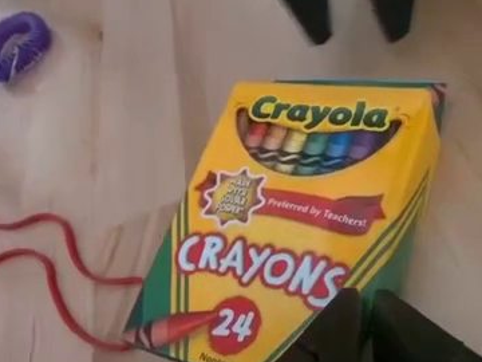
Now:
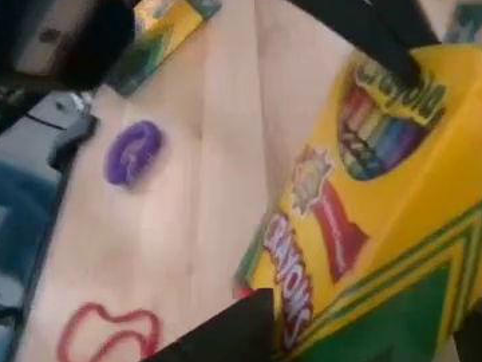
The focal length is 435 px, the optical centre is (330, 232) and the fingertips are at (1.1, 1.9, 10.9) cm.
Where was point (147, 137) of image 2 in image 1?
[34, 30]
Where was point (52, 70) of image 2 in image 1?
out of view
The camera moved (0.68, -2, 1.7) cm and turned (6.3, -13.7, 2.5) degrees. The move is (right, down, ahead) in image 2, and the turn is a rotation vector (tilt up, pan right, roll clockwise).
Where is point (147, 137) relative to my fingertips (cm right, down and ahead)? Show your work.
In image 1: (34, 30)
Lens distortion: small, but the shift is too small to rely on once the turn is undone
Depth by eye: about 29.3 cm
Right of the camera = (x - centre x) * depth / focal length = (147 - 330) * 29.3 / 435 = -12.3 cm
Down from the camera = (y - centre y) * depth / focal length = (137 - 232) * 29.3 / 435 = -6.4 cm
Offset = (right, down, depth) - fingertips = (-12.3, -6.4, 29.3) - (1.1, 1.9, 10.9) = (-13.4, -8.3, 18.4) cm
Between the fingers? no
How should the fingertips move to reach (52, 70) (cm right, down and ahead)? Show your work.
In image 1: out of view, so can't triangulate
Depth by eye: about 13.7 cm
Right of the camera: about -8.9 cm
Down from the camera: about -5.2 cm
Offset = (right, down, depth) - fingertips = (-8.9, -5.2, 13.7) - (1.1, 1.9, 10.9) = (-10.0, -7.1, 2.8) cm
Between the fingers? no
